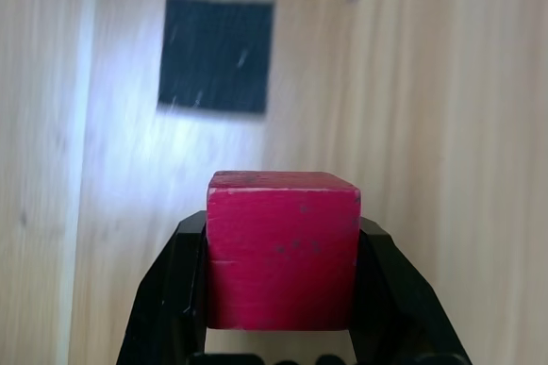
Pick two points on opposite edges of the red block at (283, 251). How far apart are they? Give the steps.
Real span ≈ 4.1 cm
Opposite edges: (206, 249), (356, 253)
Span in the image = sqrt((356 - 206)^2 + (253 - 249)^2) = 150 px
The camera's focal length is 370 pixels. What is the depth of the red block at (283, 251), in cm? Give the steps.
Depth = focal length * real span / span in the image = 370 * 4.1 / 150 = 10.1 cm
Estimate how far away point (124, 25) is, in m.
0.171
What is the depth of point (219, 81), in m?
0.170
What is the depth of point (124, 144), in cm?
17.1
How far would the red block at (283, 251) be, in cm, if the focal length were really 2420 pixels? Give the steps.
Depth = focal length * real span / span in the image = 2420 * 4.1 / 150 = 66.1 cm
